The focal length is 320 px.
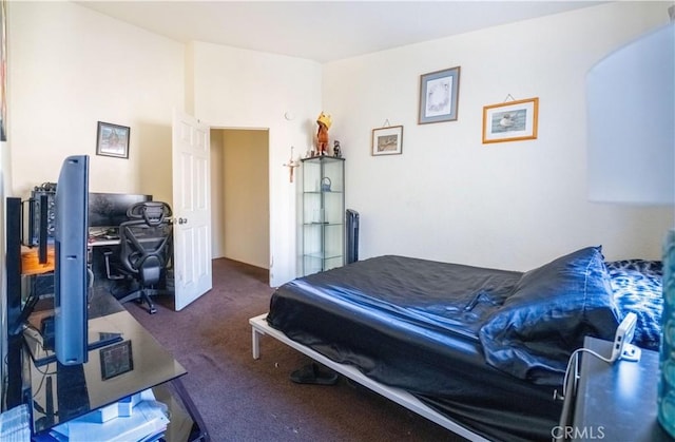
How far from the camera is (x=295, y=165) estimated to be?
4.01m

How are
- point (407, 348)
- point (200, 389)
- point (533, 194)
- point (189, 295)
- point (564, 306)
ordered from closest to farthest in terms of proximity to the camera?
point (564, 306), point (407, 348), point (200, 389), point (533, 194), point (189, 295)

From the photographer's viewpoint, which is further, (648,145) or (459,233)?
(459,233)

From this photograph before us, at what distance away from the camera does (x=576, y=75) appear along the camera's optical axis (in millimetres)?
2555

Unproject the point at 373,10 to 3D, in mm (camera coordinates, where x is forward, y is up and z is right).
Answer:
(2801, 1843, 318)

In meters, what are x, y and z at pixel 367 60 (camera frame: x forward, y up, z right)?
(3.66, 1.83, 0.34)

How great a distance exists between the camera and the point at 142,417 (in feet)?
3.38

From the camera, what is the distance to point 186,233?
3.21 meters

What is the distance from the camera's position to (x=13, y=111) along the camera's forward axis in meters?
2.65

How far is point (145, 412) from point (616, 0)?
379 centimetres

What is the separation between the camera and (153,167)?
3572mm

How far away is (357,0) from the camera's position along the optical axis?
2.68 metres

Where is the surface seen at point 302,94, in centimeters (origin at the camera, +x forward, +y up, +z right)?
(398, 157, -44)

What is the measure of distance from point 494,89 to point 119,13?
3570 mm

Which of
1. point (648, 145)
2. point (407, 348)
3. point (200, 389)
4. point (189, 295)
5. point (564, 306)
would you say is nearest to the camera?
point (648, 145)

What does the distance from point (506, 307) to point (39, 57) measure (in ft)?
13.1

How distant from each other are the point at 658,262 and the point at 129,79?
4.76 meters

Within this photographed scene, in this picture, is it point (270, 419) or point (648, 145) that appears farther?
point (270, 419)

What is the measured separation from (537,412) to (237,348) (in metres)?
1.90

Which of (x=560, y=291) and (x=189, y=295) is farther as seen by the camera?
(x=189, y=295)

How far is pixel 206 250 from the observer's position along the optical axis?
3.63 metres

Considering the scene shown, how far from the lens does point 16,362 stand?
124 cm

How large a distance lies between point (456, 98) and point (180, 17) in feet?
8.95
